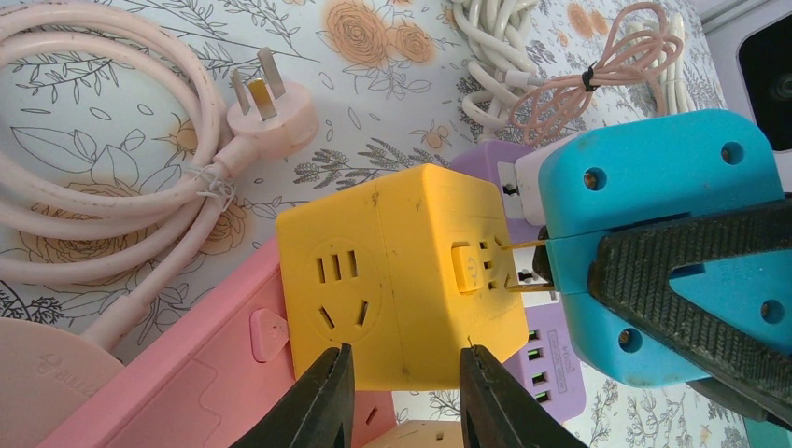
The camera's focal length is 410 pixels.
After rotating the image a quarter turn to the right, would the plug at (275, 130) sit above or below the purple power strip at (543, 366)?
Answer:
above
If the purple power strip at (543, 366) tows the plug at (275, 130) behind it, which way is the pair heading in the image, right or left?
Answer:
right
